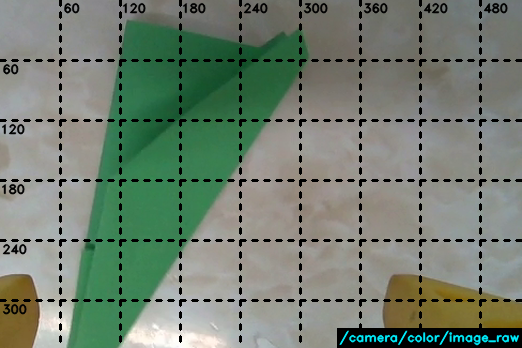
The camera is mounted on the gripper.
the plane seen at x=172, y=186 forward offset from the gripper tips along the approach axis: 0.080 m
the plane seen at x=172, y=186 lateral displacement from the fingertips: 0.016 m left
